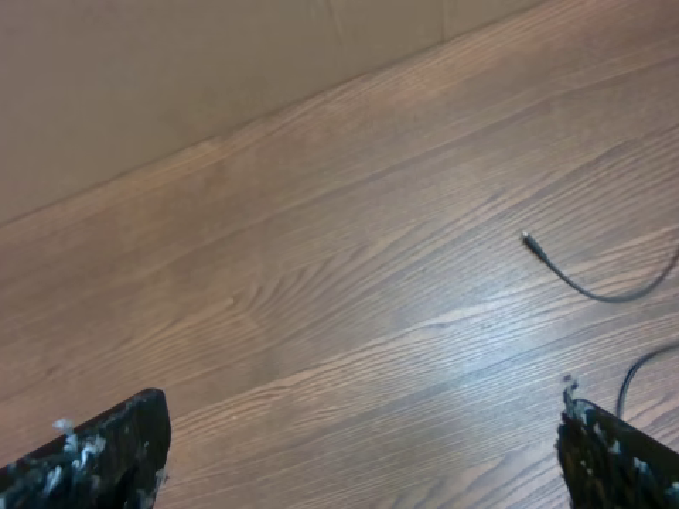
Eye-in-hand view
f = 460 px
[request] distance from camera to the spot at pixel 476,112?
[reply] It's 61.8 cm away.
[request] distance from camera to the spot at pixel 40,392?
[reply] It's 63.0 cm away.
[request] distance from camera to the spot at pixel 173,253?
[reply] It's 65.4 cm away.
